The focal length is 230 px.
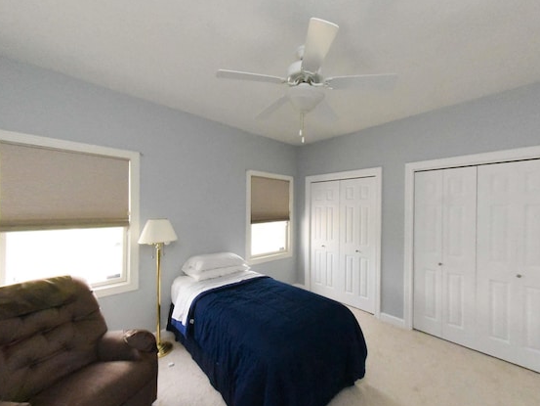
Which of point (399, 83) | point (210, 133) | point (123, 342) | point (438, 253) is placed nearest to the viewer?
point (123, 342)

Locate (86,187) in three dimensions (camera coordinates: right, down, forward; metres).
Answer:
(-1.72, -0.15, 2.28)

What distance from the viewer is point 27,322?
5.15ft

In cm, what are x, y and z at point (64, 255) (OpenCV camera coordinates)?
(-194, 50, 231)

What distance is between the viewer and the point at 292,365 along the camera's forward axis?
1466mm

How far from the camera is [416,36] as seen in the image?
1487 millimetres

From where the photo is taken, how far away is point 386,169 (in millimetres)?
3025

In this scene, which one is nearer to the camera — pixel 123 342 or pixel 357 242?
pixel 123 342

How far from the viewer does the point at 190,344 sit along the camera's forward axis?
229cm

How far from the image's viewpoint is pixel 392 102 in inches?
95.4

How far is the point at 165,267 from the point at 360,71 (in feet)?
9.31

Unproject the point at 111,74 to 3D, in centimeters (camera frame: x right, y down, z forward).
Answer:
(-140, -114, 215)

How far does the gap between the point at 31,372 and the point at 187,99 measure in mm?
2461

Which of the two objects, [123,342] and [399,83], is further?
[399,83]

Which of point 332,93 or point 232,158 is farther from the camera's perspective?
point 232,158

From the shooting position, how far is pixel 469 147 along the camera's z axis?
92.2 inches

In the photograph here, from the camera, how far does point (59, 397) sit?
4.47 ft

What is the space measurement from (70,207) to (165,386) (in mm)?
1781

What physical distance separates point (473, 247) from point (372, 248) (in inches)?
43.9

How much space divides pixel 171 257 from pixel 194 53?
2.13 meters

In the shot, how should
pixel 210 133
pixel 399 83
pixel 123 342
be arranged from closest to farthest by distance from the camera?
pixel 123 342 → pixel 399 83 → pixel 210 133

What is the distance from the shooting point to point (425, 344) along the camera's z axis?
8.00 ft

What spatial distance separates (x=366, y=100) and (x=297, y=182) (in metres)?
2.02
